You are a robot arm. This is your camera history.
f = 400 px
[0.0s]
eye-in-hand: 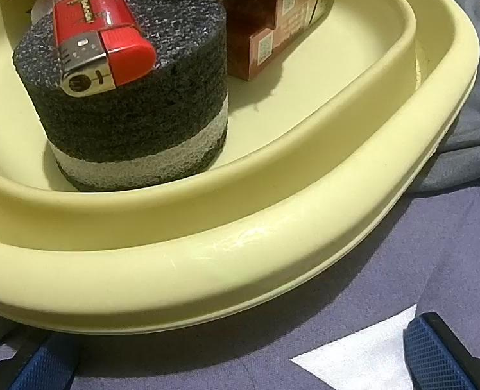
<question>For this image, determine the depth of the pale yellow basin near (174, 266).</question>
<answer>Around 2.7 inches.</answer>
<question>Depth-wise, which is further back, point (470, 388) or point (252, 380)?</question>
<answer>It would be point (252, 380).</answer>
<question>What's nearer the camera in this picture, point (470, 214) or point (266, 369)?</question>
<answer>Point (266, 369), by the look of it.</answer>
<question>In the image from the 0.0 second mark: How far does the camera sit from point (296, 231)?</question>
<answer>About 2.9 inches from the camera.</answer>
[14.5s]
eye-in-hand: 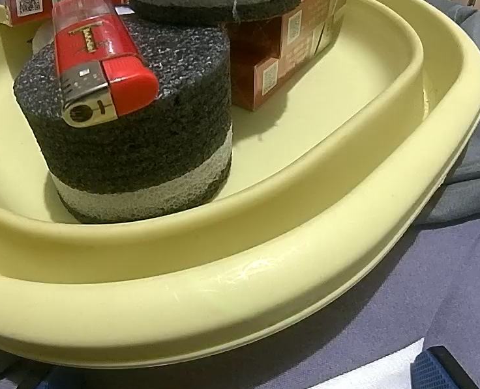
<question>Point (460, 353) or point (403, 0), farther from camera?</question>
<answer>Point (403, 0) is further.</answer>
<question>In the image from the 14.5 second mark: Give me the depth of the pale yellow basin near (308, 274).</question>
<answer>Roughly 2.7 inches from the viewpoint.</answer>
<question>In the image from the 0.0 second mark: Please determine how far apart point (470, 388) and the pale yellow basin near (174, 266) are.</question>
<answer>Straight line: 2.7 inches.</answer>
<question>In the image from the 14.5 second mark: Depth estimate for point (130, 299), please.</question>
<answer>Approximately 2.6 inches.</answer>
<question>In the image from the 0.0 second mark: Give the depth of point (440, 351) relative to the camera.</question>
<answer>Approximately 3.3 inches.</answer>
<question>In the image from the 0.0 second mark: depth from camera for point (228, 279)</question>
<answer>Roughly 2.7 inches from the viewpoint.</answer>
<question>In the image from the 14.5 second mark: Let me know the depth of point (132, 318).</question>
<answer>Maybe 2.5 inches.</answer>
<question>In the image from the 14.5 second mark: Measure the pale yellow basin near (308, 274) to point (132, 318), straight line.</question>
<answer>1.2 inches</answer>
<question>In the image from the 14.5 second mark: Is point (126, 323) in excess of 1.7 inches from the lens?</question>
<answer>Yes</answer>
